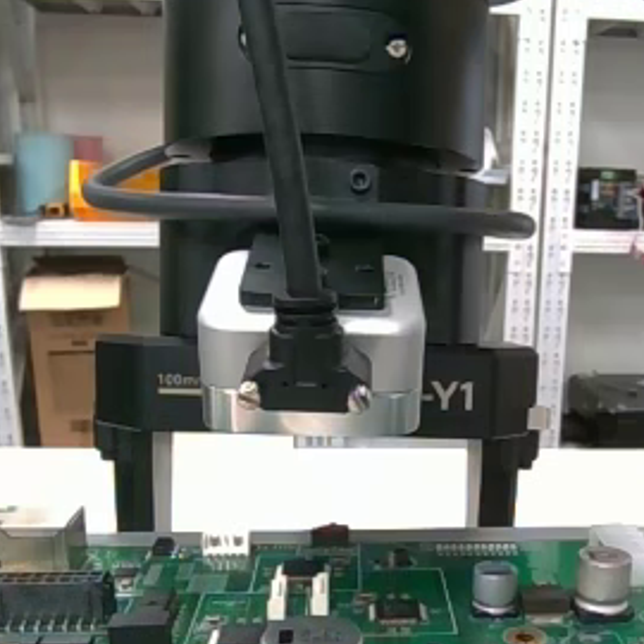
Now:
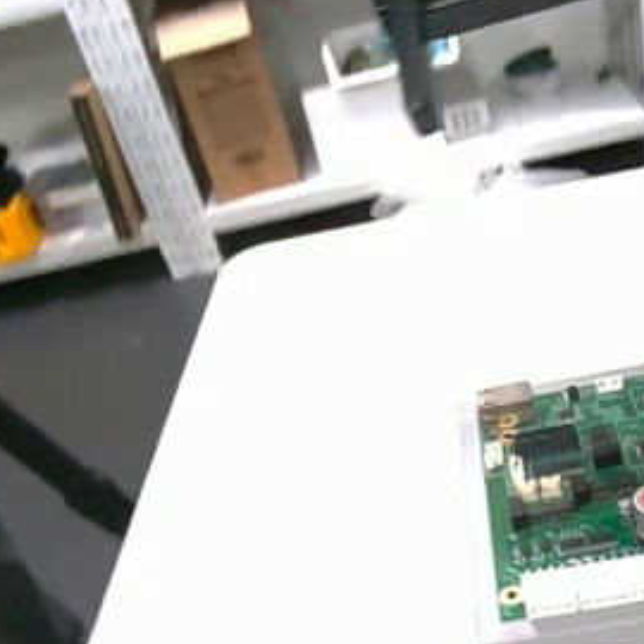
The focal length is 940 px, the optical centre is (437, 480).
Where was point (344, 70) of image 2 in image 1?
hidden
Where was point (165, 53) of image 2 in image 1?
[24, 305]
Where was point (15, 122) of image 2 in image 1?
out of view
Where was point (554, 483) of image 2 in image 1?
out of view
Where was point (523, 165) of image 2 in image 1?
hidden
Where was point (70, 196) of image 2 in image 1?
out of view
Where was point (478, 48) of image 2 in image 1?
hidden
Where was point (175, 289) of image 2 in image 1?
out of view
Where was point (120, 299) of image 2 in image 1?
out of view
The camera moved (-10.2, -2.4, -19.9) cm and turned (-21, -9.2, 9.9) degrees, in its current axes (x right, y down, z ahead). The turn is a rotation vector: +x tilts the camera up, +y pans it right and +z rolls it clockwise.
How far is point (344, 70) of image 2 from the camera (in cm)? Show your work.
In image 1: hidden, so can't triangulate
Depth by eye ≈ 265.2 cm
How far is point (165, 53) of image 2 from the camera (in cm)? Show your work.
In image 1: (24, 305)
Lens distortion: small
With the camera's turn undone = (24, 305) rotated by (21, 9.2, -9.9) degrees = (97, 1)
Shift in x = 97 - 165 = -68 px
Pixels from centre = 97 - 437 = -340 px
Depth = (focal length * move right - pixels from centre * move ahead) / shift = (940 * (-10.2) - (-340) * (-19.9)) / (-68) = (-9588 - 6766) / (-68) = -16354 / (-68) = 240.5 cm
